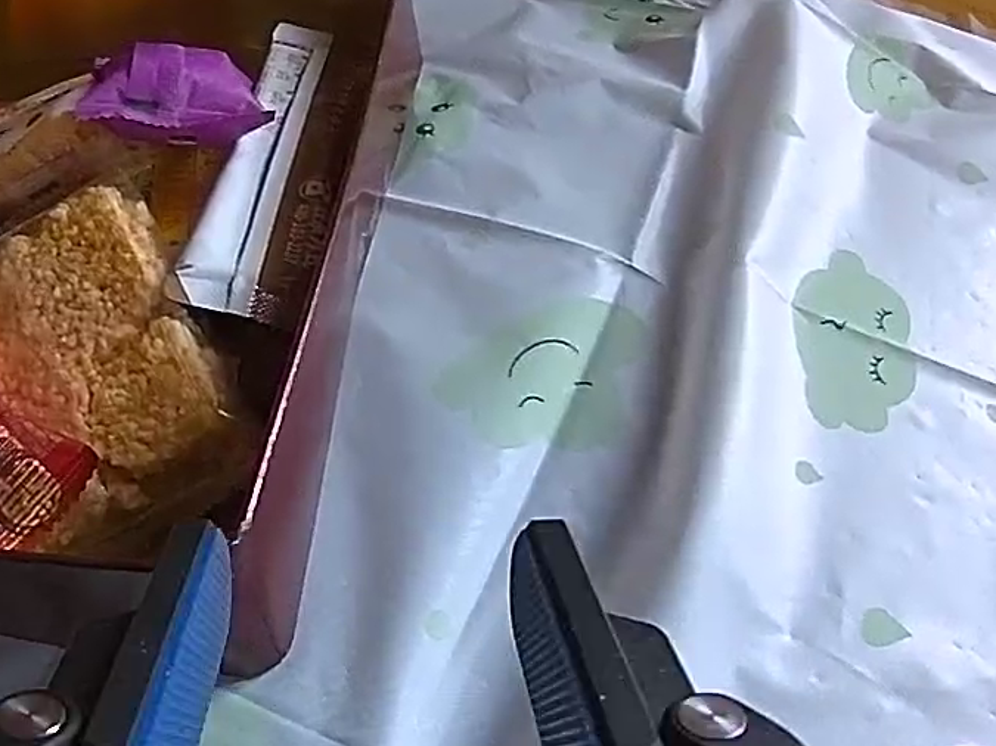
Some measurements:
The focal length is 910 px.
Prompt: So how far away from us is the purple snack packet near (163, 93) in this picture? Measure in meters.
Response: 0.255 m

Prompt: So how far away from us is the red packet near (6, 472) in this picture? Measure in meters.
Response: 0.188 m

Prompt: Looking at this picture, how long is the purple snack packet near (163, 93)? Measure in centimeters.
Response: 4.9 cm

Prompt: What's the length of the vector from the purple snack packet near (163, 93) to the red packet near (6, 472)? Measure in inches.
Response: 4.8 in

